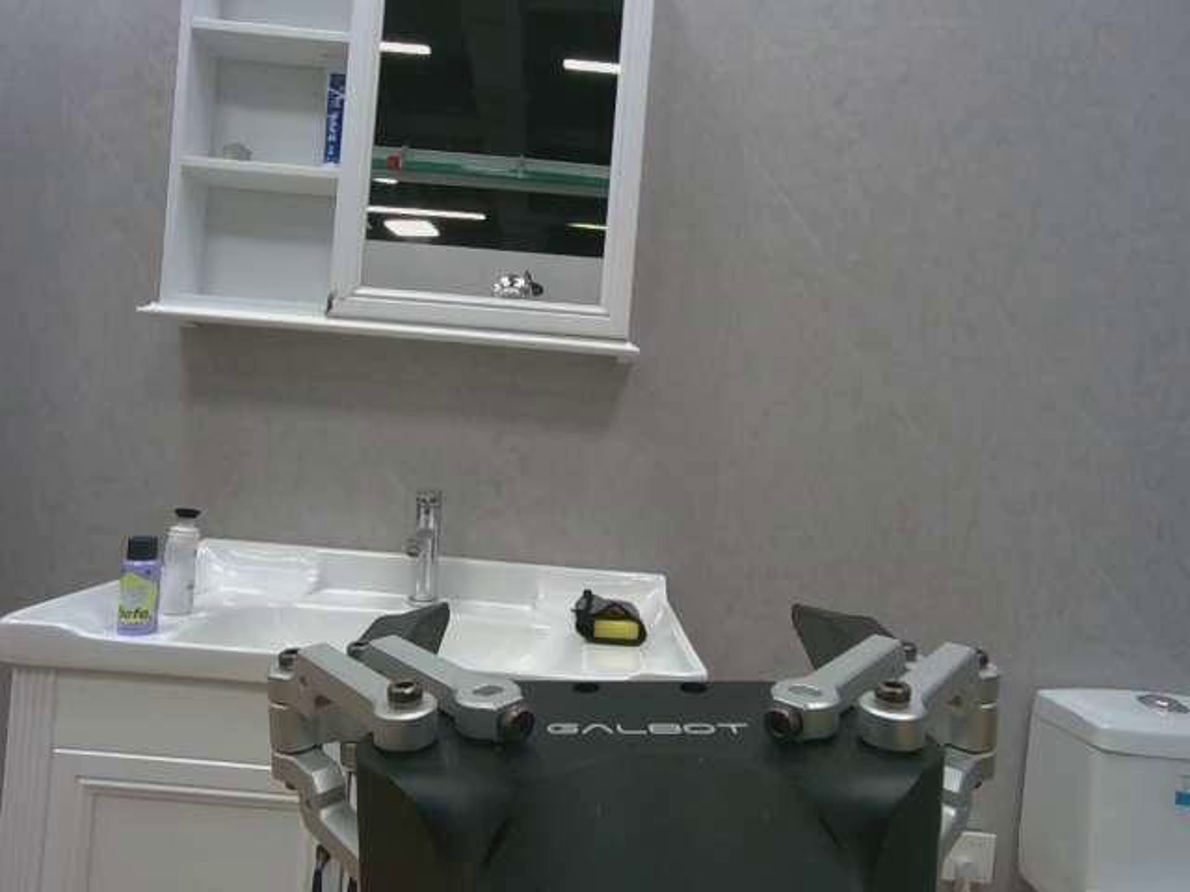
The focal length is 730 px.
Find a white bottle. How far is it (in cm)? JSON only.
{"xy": [183, 537], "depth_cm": 99.4}
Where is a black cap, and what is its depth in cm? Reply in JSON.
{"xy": [142, 547], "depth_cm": 89.9}
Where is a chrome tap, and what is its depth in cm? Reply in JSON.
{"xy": [423, 543], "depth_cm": 118.2}
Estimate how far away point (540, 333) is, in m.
1.142
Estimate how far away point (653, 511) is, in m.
1.266
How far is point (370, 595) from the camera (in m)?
1.218
